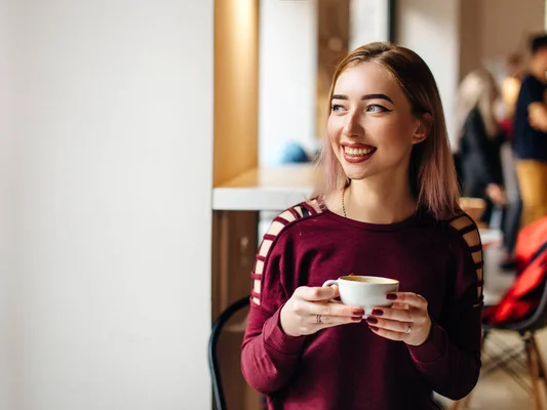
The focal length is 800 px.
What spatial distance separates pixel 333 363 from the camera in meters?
1.37

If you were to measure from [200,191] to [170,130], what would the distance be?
14 cm

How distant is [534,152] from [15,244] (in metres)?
3.81

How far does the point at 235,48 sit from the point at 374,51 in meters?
0.95

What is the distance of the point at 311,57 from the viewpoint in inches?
314

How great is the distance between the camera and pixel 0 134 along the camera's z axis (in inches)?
68.5

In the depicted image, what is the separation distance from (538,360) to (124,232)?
5.63ft

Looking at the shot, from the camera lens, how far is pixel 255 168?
303 cm

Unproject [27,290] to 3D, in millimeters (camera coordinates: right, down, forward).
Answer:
(-549, 191, 1781)

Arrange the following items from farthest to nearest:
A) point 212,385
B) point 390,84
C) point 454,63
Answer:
point 454,63
point 212,385
point 390,84

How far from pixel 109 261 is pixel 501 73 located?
7393 mm

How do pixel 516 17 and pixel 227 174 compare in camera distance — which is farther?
pixel 516 17

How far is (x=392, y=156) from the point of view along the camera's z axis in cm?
132

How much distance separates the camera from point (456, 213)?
1426 mm

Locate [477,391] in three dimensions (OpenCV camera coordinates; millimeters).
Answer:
(870, 794, 3419)

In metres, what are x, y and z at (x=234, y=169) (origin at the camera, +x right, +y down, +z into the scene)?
(-0.11, -0.10, 2.21)

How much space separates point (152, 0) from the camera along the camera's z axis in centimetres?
171

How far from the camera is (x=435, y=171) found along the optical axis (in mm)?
1394

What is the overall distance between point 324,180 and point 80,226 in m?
0.61

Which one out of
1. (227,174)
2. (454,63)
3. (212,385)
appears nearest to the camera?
(212,385)

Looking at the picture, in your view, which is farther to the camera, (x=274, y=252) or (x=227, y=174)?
(x=227, y=174)

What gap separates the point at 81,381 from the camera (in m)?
1.79

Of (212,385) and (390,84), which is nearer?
(390,84)
